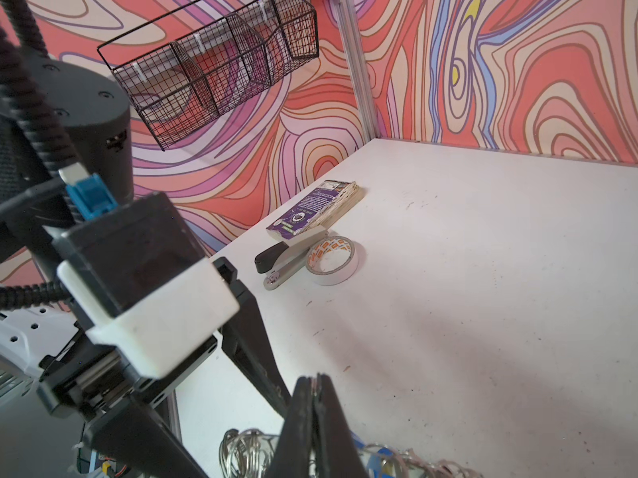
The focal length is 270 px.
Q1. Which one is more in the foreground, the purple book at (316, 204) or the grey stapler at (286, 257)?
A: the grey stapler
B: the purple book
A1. A

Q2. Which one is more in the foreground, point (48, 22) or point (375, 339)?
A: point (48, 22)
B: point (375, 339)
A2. B

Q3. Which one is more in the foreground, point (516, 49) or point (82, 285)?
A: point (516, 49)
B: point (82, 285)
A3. B

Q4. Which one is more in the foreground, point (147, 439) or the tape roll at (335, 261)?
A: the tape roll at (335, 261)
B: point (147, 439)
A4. B

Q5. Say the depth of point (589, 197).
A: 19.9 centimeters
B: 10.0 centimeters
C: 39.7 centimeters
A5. C

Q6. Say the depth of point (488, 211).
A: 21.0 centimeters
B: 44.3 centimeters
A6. B

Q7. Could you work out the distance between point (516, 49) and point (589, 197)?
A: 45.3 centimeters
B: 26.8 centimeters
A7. B

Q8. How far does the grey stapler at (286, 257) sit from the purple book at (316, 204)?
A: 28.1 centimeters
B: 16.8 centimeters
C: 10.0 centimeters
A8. B

